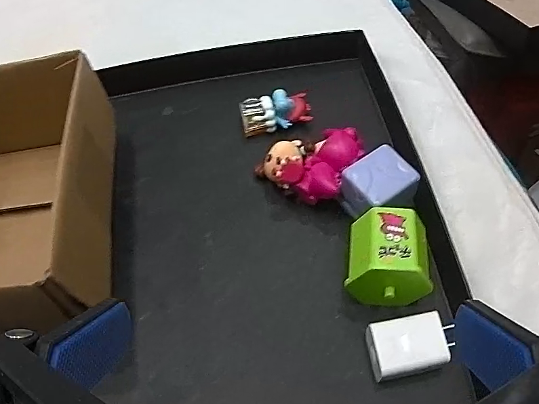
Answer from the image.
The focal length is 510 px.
Bucketing x into two bins where bin 0 is the left half, which does the green block seen at (388, 256) fall in, column 0 or column 1?
Answer: column 1
From the camera's view, does putting your hand on the left side of the white charger and pushing move the white charger toward the pink doll?
Answer: no
One person says the white charger is left of the pink doll in the camera view; another says right. Which word did the correct person use: right or left?
Answer: right
If the picture were flipped upside down, would the purple cube seen at (380, 182) be above the white charger?
Answer: no
